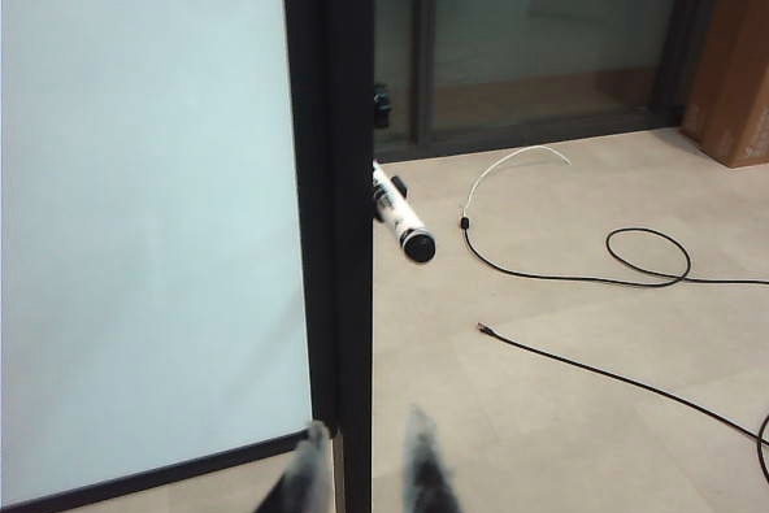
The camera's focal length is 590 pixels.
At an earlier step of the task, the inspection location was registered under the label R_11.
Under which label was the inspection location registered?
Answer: The inspection location was registered under the label R_11.
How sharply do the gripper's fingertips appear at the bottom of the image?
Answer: Blurred and out of focus
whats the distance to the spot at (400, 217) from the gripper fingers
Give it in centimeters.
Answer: 19.1
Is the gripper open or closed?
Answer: The gripper is open.
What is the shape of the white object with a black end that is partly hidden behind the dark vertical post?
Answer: Cylindrical
